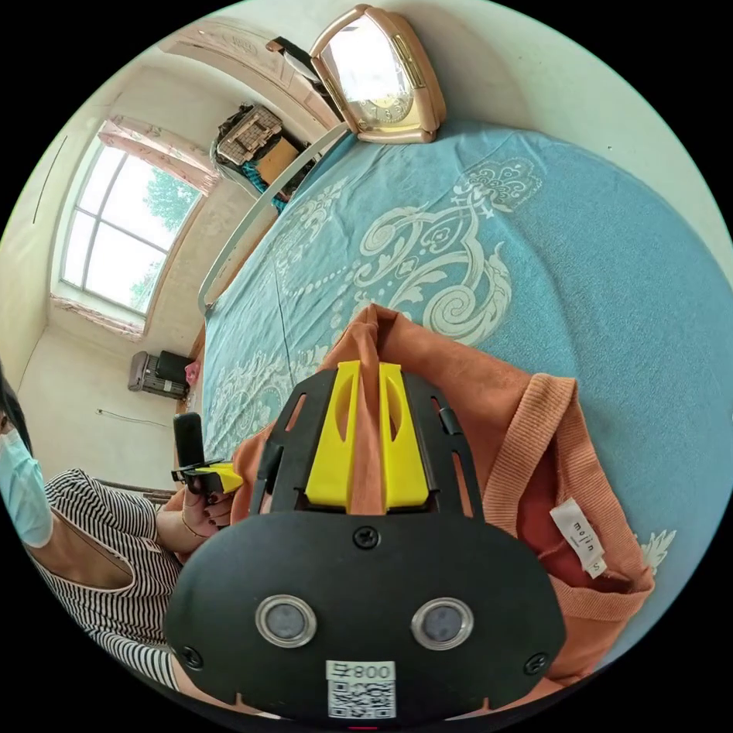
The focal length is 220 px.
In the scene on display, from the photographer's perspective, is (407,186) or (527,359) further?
(407,186)

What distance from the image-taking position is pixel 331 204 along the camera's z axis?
46.8cm

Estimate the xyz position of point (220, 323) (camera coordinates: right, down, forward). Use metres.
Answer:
(-0.564, -0.167, 0.721)

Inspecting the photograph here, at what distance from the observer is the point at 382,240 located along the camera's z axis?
31.5cm

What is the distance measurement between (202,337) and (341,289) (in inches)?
172.09

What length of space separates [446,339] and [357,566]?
0.598ft

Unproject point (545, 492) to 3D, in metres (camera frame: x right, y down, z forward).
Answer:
(0.140, 0.098, 0.116)

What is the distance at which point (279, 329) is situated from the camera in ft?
1.412

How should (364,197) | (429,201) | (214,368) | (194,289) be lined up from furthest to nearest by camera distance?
(194,289)
(214,368)
(364,197)
(429,201)

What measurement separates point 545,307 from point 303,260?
1.549 feet

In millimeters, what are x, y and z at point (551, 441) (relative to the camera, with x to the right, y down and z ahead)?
(143, 57, 124)

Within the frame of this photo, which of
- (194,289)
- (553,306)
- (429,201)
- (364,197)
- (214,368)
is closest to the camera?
(553,306)

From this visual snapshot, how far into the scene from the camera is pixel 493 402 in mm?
153

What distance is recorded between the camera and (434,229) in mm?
259

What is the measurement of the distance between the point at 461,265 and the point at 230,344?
653 mm

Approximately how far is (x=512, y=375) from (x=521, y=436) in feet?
0.154

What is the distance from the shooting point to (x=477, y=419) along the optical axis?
0.532 feet

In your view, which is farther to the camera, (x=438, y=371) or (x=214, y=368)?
(x=214, y=368)

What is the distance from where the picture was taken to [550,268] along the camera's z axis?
0.515 ft

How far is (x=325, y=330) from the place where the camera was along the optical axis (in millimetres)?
338

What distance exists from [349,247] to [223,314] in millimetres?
638

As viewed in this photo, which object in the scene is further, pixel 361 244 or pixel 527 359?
pixel 361 244

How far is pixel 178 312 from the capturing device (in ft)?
9.499
